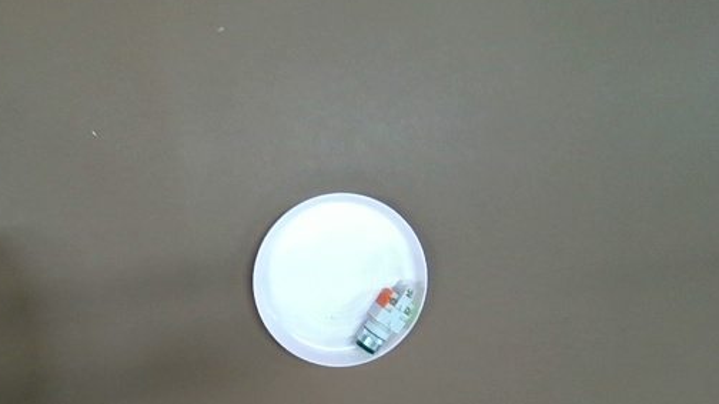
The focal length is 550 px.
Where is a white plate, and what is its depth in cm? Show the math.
Location: (340, 247)
Edges: (278, 341), (401, 218)
Apparent span = sqrt((401 - 278)^2 + (341 - 218)^2) = 174 px
Physical span: about 18.5 cm
Distance from the camera = focal length * physical span / apparent span = 550 * 18.5 / 174 = 58.5 cm
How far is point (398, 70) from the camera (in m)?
0.57
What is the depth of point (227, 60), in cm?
56.2
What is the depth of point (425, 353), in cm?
61.5
